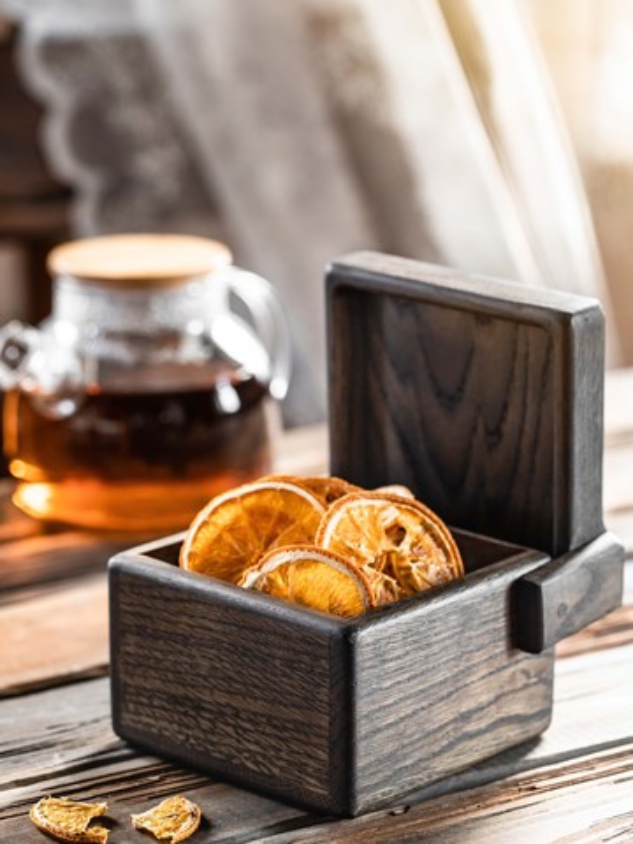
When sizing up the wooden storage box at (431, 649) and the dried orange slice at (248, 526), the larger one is the wooden storage box.
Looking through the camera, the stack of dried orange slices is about 103.1 centimeters away.
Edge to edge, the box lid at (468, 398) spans 11.2 centimeters.
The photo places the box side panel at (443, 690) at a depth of 103.9 centimeters.
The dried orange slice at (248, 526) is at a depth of 107.0 centimeters.
